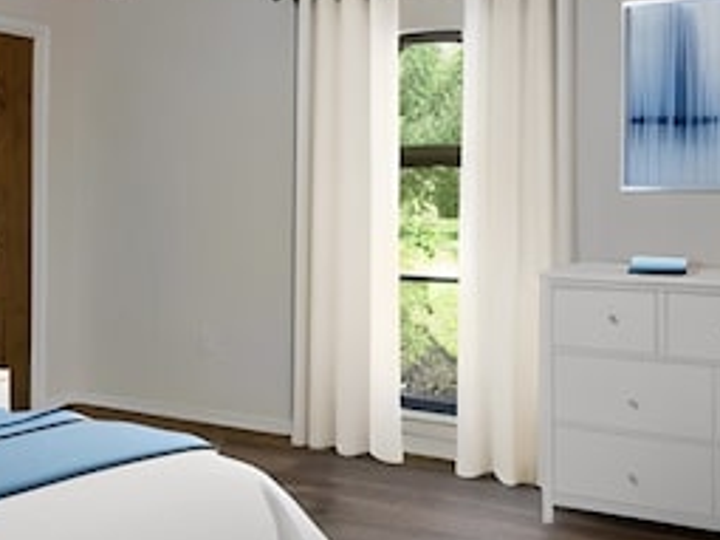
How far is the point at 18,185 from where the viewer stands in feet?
16.5

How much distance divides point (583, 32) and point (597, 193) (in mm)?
695

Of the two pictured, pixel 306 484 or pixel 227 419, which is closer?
pixel 306 484

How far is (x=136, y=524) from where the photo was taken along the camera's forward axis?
2131mm

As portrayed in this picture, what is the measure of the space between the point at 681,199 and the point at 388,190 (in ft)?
4.23

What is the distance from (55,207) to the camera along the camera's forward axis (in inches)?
207

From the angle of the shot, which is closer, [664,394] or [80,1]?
[664,394]

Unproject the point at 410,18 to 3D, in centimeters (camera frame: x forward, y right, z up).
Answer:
(454, 24, 121)

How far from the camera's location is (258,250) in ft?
16.3

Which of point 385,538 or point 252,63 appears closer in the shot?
point 385,538

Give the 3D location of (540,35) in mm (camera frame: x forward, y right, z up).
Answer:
(4153, 773, 1019)

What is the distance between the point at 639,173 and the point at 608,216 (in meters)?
0.22

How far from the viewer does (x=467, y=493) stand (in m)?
4.14

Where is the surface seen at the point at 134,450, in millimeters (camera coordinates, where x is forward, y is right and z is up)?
(2460, -587, -463)

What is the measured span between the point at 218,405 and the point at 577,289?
220 cm

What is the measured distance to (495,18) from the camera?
13.9ft

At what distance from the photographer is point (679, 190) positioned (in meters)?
4.05

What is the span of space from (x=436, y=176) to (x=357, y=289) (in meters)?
0.67

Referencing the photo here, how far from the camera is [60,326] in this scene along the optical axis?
17.6 feet

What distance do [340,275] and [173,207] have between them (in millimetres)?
1113

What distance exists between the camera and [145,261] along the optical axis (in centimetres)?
526

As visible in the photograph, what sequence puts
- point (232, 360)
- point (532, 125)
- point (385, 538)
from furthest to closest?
1. point (232, 360)
2. point (532, 125)
3. point (385, 538)

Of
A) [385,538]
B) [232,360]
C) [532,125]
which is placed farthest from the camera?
[232,360]
